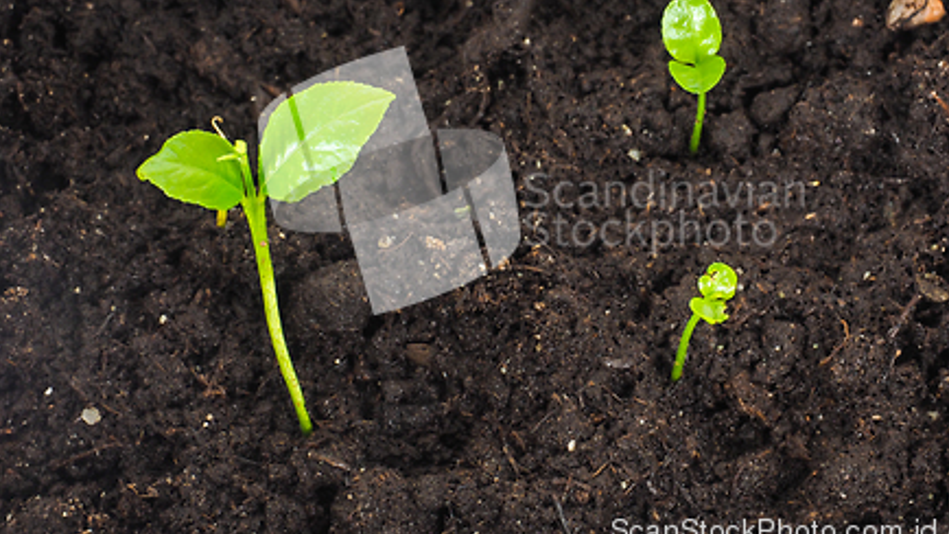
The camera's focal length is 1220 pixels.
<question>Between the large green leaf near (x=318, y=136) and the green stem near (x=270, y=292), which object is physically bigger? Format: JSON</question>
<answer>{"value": "green stem"}</answer>
